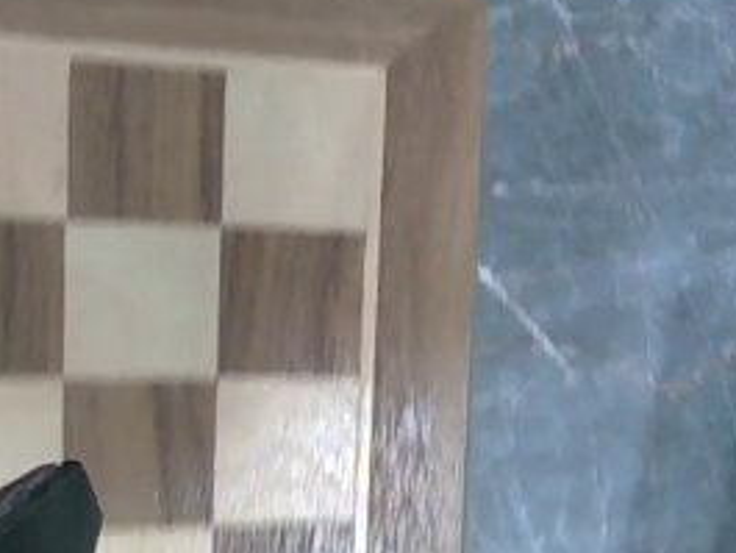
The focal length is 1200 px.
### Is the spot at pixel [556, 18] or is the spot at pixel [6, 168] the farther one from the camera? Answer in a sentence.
I think the spot at pixel [556, 18].

